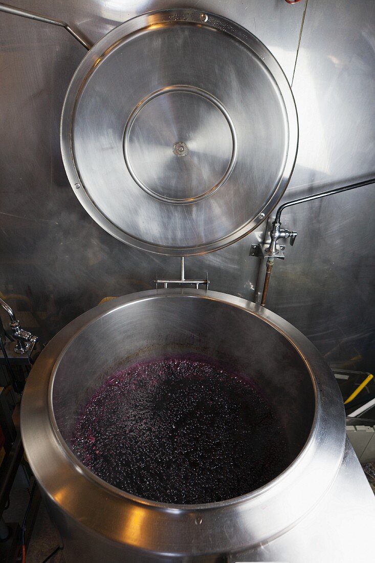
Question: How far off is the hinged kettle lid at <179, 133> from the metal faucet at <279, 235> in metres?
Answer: 0.48 meters

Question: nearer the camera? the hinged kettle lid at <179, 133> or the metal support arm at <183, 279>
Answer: The hinged kettle lid

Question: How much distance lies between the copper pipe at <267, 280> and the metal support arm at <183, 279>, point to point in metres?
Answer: 0.34 meters

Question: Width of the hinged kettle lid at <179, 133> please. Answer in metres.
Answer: 0.72 meters

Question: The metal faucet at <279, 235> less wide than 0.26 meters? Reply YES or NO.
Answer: YES

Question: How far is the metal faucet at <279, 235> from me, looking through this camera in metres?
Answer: 1.39 meters

